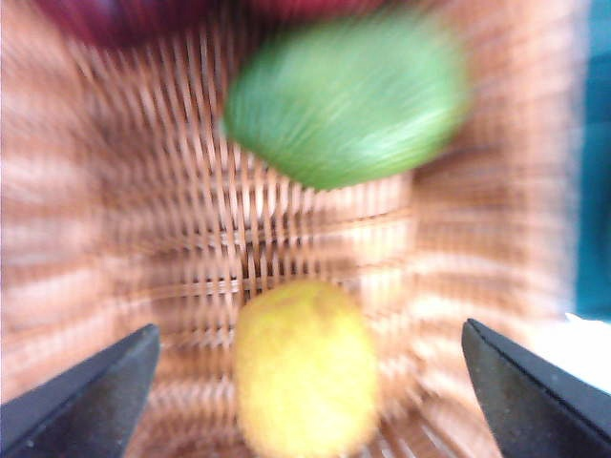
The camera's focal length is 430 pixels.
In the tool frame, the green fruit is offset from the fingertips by 0.01 metres to the right, 0.06 metres up and 0.06 metres forward.
